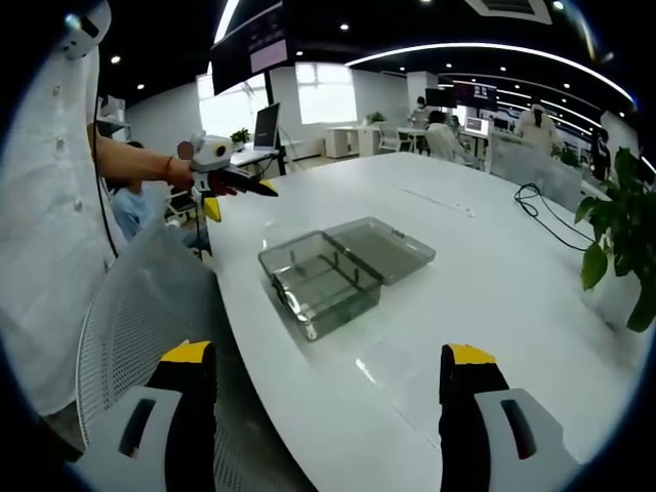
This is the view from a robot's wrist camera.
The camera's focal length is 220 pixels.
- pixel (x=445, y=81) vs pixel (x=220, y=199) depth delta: 303.0 centimeters
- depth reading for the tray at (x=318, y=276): 33.7 centimeters
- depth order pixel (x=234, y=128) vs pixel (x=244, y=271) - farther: Pixel (x=234, y=128)
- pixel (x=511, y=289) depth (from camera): 25.3 centimeters
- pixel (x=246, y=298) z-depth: 30.9 centimeters
